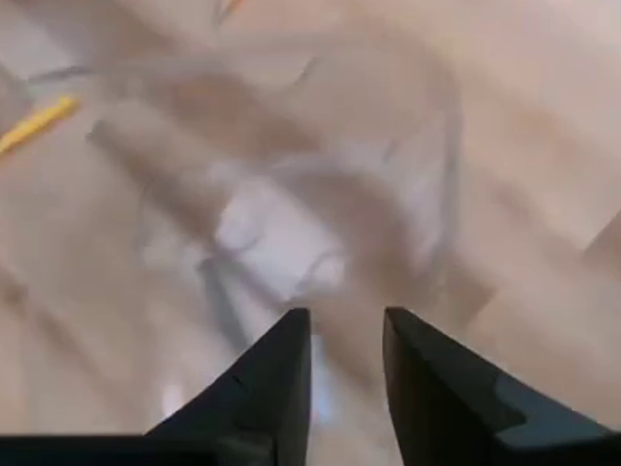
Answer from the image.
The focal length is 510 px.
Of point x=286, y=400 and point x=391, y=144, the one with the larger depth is point x=391, y=144.
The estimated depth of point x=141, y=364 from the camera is 27.5 cm.
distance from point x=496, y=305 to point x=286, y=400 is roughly 21.7 cm
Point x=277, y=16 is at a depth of 28.5 cm.
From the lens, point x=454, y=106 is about 27.0 cm away.
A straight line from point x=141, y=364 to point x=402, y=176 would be 17.2 cm long.
